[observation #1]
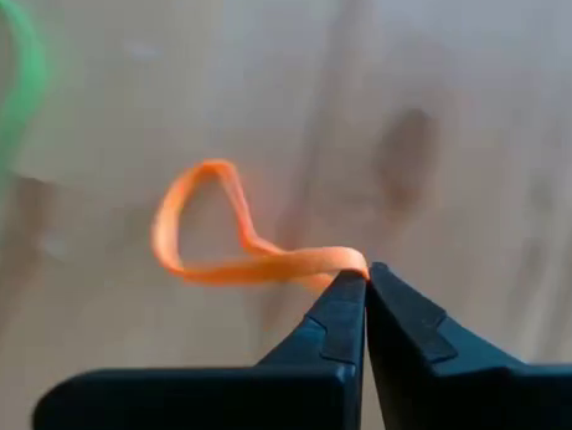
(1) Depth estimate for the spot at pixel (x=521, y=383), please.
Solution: 0.033 m, roughly.
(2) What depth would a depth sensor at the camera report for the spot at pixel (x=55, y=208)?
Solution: That's 0.125 m.
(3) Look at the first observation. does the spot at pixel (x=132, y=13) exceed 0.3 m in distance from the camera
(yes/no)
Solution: no
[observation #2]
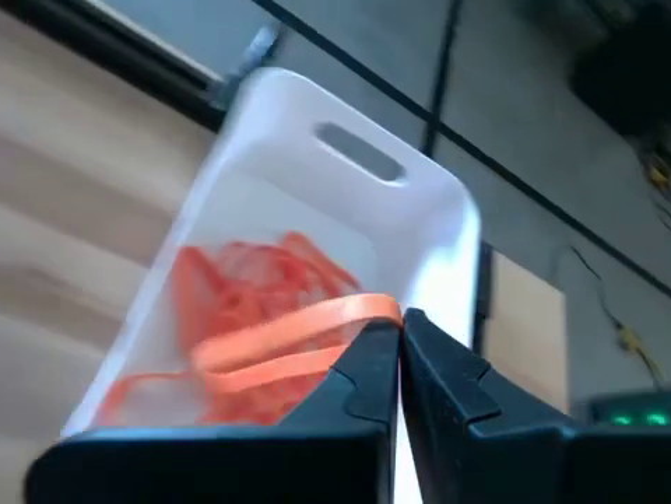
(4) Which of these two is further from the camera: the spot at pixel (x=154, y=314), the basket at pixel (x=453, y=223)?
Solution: the basket at pixel (x=453, y=223)
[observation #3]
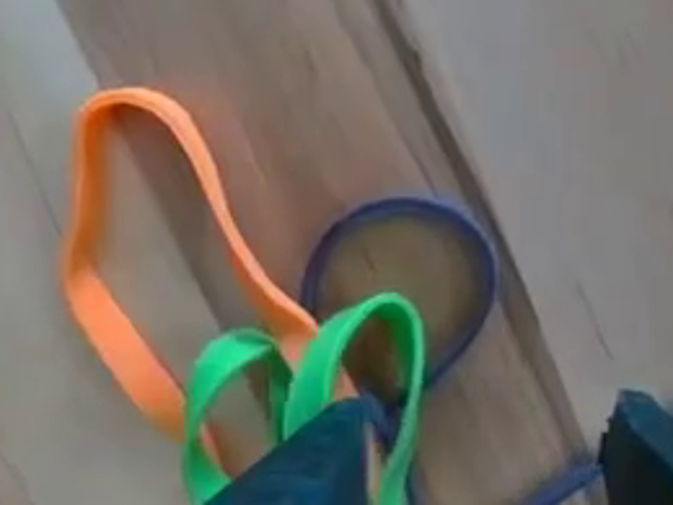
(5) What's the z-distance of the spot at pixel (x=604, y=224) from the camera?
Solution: 0.108 m.
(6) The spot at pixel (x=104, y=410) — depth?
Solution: It's 0.133 m away.
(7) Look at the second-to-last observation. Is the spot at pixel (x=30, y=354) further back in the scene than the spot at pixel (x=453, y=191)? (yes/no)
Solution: no
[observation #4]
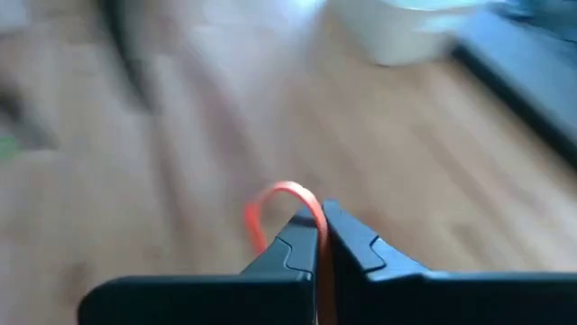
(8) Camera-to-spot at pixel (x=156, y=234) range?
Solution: Close to 0.220 m.
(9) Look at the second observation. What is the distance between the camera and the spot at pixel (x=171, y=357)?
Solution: Estimated at 0.219 m.
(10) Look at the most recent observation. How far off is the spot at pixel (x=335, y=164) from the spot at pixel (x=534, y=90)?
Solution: About 0.292 m, straight-line.
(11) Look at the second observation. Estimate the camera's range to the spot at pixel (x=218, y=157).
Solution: 0.213 m from the camera.
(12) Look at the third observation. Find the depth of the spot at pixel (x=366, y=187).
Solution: I'd estimate 0.114 m.
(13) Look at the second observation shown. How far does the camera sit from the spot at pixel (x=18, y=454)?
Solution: About 0.182 m from the camera.
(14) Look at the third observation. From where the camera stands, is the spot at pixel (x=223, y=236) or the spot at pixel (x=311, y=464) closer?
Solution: Pretty sure it's the spot at pixel (x=311, y=464).
